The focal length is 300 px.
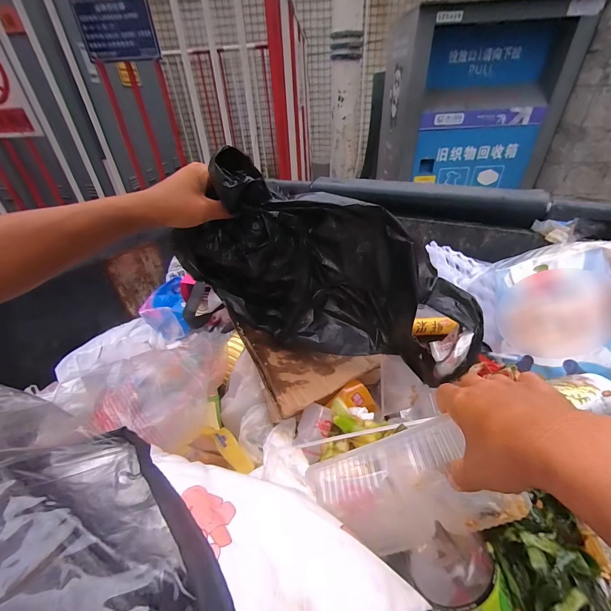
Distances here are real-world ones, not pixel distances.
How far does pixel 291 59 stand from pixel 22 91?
4.365 ft

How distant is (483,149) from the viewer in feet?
6.900

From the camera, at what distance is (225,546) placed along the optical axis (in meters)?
0.161

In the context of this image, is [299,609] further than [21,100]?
No

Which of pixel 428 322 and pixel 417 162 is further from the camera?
pixel 417 162

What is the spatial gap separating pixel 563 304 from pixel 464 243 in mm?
232

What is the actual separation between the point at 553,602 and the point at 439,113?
2.376 metres

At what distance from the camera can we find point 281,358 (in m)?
0.432

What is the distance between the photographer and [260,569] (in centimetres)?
15.9

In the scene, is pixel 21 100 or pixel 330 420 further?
pixel 21 100

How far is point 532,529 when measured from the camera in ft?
0.900

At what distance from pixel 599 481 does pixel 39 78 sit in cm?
255.7

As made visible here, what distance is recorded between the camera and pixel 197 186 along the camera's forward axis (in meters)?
0.318

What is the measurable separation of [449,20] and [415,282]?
7.263 feet

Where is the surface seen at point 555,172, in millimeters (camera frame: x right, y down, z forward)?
(1650, -879, 1967)

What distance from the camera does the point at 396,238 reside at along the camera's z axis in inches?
13.20

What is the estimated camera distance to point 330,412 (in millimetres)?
414

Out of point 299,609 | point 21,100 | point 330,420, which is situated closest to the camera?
point 299,609

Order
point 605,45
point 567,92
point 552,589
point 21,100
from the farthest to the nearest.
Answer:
1. point 567,92
2. point 605,45
3. point 21,100
4. point 552,589

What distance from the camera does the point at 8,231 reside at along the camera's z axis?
246mm

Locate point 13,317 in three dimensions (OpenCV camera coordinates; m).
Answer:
(-0.616, 0.025, 0.628)

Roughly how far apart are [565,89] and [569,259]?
2446 mm

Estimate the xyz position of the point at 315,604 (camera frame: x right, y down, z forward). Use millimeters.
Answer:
(5, 154, 153)
